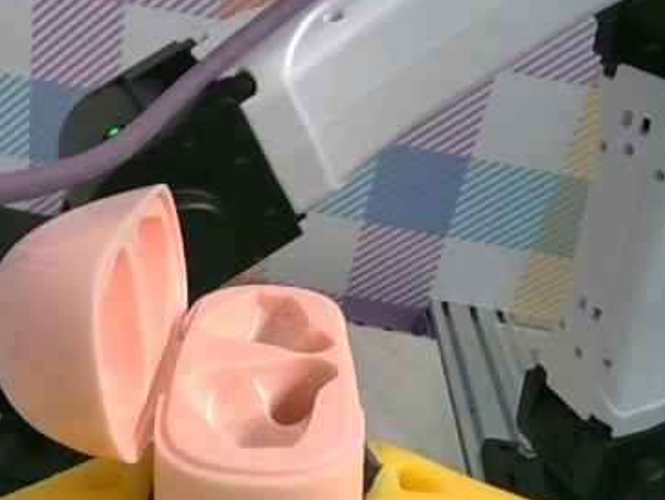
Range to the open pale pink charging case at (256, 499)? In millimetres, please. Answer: 61 mm
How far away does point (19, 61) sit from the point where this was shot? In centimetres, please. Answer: 66.9 cm
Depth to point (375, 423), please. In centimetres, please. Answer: 59.4 cm
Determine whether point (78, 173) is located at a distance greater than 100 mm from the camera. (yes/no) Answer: Yes
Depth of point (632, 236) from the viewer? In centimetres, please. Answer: 35.6 cm
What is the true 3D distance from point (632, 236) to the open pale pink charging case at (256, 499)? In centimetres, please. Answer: 33.1 cm
